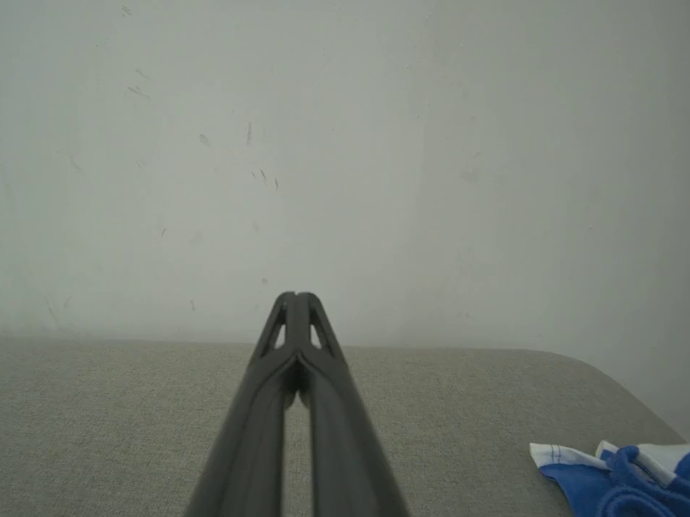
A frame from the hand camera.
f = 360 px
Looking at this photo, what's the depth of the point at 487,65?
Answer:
around 0.443 metres
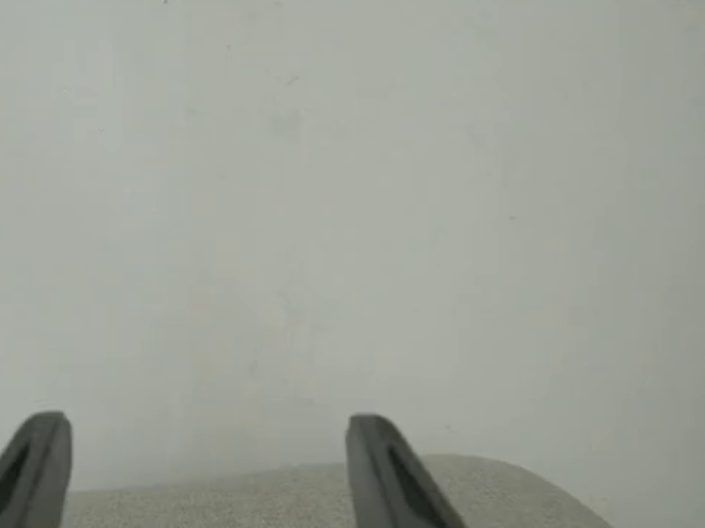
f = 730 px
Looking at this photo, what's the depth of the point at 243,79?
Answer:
around 0.477 metres
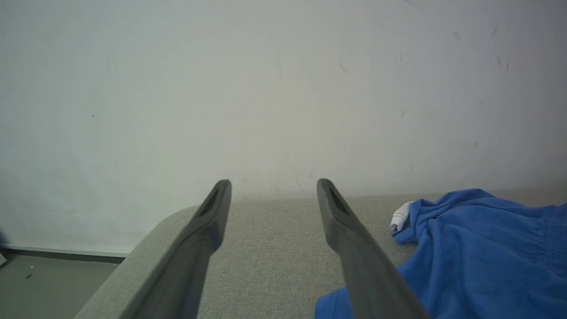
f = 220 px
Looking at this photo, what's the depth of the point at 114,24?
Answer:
around 0.433 metres
